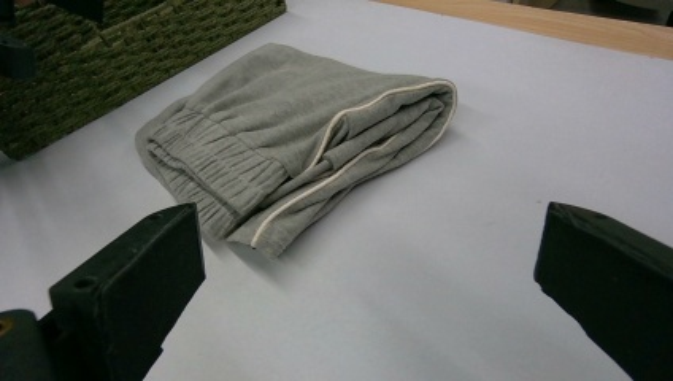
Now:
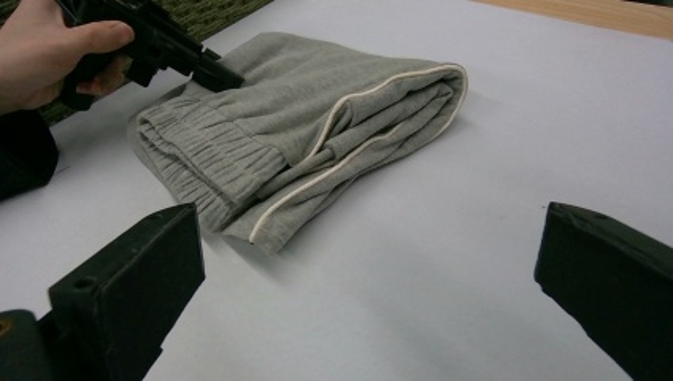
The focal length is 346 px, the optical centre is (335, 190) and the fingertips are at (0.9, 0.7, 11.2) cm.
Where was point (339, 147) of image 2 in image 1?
[337, 158]
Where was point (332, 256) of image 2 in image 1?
[330, 260]
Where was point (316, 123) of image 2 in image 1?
[315, 136]
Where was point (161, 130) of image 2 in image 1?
[167, 147]
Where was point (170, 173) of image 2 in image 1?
[177, 185]
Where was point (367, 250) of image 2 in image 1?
[363, 254]
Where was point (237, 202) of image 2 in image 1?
[242, 212]
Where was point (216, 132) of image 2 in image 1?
[220, 146]
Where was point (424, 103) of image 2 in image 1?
[417, 117]
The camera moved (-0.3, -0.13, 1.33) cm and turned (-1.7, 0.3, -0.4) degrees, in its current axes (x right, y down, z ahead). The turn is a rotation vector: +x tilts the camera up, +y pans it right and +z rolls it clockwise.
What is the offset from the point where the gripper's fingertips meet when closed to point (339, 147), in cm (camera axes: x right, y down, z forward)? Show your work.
Same point in image 1: (337, 158)
Lens distortion: small
With the camera's turn undone = (337, 158) rotated by (1.7, -0.3, 0.4) degrees = (335, 148)
Parallax in x = 335 - 339 = -4 px, too small to triangulate
Depth ≈ 21.5 cm
Right of the camera = (x - centre x) * depth / focal length = (339 - 335) * 21.5 / 346 = 0.2 cm
Down from the camera = (y - centre y) * depth / focal length = (147 - 190) * 21.5 / 346 = -2.7 cm
From the fingertips = (right, down, depth) - fingertips = (0.2, -2.7, 21.5) - (0.9, 0.7, 11.2) = (-0.7, -3.4, 10.3) cm
Between the fingers? no
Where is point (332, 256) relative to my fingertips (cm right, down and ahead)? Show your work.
Same point in image 1: (330, 260)
Lens distortion: small
With the camera's turn undone = (330, 260) rotated by (1.7, -0.3, 0.4) degrees = (328, 249)
Parallax in y = 249 - 256 = -7 px, too small to triangulate
Depth ≈ 20.3 cm
Right of the camera = (x - centre x) * depth / focal length = (332 - 335) * 20.3 / 346 = -0.2 cm
Down from the camera = (y - centre y) * depth / focal length = (256 - 190) * 20.3 / 346 = 3.9 cm
From the fingertips = (right, down, depth) - fingertips = (-0.2, 3.9, 20.3) - (0.9, 0.7, 11.2) = (-1.1, 3.2, 9.1) cm
Between the fingers? no
